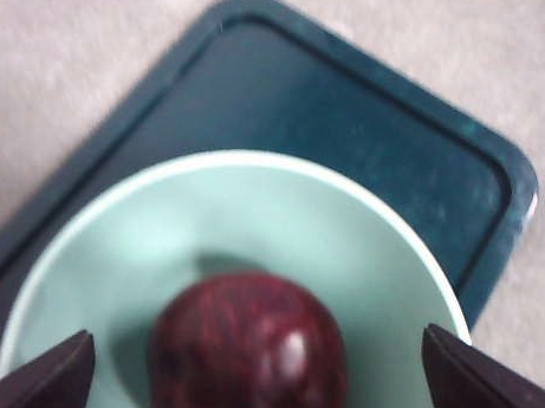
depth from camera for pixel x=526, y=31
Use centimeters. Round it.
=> 26
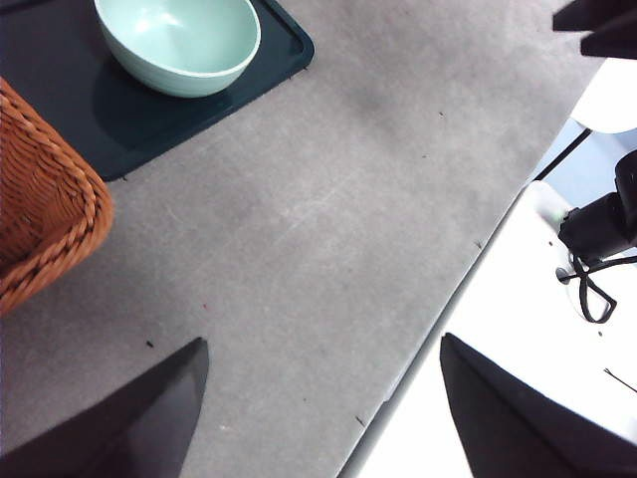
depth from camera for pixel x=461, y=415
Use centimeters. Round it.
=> 11
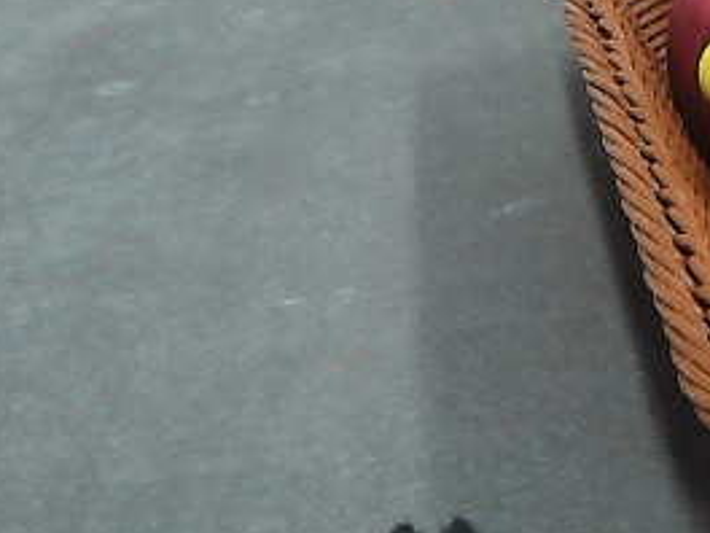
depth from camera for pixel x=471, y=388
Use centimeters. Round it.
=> 33
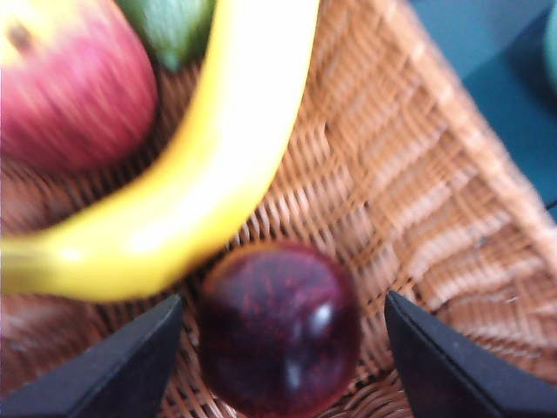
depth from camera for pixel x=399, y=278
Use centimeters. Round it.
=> 19
